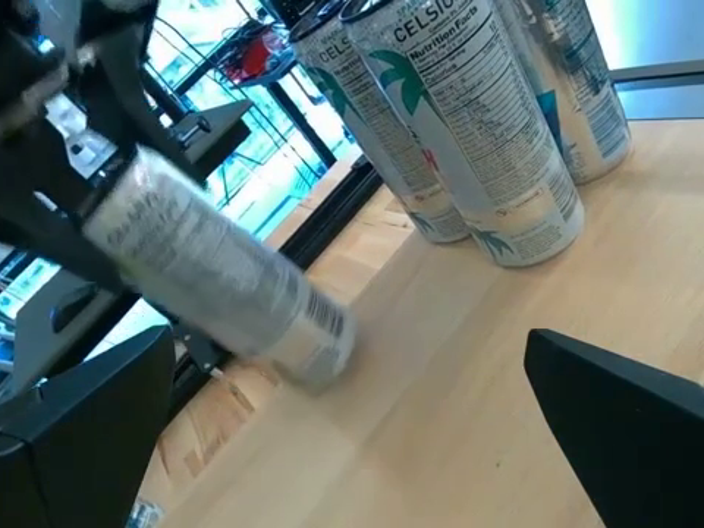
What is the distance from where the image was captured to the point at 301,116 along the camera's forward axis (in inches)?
105.59

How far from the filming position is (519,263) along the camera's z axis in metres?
0.26

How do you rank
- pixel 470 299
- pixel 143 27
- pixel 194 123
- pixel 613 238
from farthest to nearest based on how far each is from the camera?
pixel 194 123 → pixel 470 299 → pixel 613 238 → pixel 143 27

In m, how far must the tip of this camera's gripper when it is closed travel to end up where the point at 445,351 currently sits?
0.16

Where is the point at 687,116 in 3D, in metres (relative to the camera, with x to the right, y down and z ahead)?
(0.184, -0.081, 0.273)

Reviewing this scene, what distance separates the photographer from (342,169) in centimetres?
84.9

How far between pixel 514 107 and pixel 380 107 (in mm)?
70

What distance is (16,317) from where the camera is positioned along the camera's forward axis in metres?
1.27

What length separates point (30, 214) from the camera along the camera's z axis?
0.18m

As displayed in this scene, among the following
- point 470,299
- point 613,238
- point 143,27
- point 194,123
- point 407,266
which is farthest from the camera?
point 194,123

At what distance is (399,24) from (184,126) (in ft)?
3.69

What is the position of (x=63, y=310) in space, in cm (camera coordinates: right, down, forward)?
(-62.2, 10.0, 97.6)

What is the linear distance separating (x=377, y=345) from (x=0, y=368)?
275.9 cm

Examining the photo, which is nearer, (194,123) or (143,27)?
(143,27)

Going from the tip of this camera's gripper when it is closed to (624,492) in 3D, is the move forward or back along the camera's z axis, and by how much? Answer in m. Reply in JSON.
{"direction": "back", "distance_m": 0.028}

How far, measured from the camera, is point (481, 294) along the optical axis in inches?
10.67

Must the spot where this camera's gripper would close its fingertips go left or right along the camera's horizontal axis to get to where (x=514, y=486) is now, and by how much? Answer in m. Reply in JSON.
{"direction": "right", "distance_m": 0.061}

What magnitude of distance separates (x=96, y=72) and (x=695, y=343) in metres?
0.28

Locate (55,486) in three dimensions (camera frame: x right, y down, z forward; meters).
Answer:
(-0.041, 0.030, 0.061)

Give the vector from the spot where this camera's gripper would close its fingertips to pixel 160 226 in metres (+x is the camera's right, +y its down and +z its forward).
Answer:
(-0.084, -0.034, 0.087)

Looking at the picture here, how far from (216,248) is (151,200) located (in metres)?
0.04

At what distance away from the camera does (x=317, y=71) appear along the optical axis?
9.63 inches

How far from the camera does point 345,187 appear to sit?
0.76 meters

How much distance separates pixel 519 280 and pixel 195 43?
3300 mm

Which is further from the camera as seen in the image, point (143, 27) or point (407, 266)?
point (407, 266)

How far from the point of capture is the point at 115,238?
0.628ft

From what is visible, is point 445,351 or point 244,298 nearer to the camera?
point 244,298
